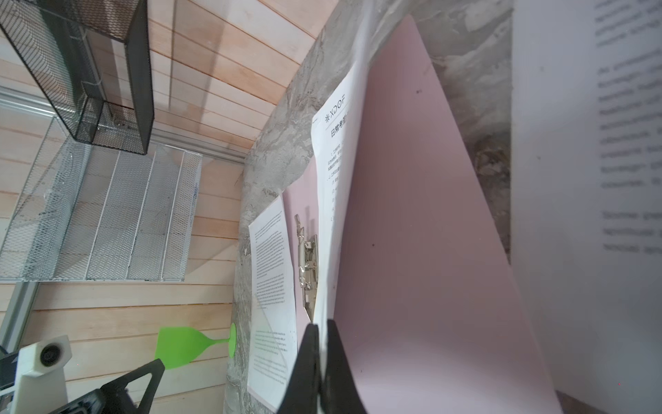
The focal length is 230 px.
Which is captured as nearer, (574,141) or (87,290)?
(574,141)

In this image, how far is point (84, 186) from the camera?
0.584 meters

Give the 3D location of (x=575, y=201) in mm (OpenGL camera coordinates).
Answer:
(123, 1, -109)

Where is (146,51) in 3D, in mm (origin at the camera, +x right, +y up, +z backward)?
(-296, 251, -406)

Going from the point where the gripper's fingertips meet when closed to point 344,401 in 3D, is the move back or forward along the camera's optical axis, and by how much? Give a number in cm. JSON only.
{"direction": "back", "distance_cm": 3.6}

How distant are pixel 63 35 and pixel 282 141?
36.0 centimetres

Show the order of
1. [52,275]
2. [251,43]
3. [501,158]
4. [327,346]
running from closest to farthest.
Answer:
[327,346] < [501,158] < [251,43] < [52,275]

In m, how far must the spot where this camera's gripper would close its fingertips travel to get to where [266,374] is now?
0.361

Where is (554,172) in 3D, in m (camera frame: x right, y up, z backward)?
(0.121, 0.015, -0.116)

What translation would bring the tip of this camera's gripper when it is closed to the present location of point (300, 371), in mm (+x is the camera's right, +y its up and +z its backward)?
(-3, 4, 26)

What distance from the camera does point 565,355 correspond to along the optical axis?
104 mm

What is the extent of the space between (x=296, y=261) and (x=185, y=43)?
1.521ft

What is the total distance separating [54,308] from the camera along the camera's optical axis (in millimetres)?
528

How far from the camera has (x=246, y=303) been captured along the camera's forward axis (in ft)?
1.800

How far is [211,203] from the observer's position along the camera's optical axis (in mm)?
762

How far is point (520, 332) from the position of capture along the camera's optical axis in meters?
0.118

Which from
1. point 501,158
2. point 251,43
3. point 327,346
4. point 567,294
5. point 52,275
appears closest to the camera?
point 327,346

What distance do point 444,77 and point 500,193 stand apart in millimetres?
96

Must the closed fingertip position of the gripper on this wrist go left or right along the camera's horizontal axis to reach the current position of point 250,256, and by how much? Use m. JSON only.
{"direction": "left", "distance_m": 0.158}

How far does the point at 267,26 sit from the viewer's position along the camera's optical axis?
0.428 metres

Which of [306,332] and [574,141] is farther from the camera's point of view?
[574,141]

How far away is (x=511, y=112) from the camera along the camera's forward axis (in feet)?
0.448

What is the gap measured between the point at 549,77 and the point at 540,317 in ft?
0.383

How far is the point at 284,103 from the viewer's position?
501 millimetres

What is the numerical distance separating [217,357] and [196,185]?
1.527ft

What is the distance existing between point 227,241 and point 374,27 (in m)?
0.681
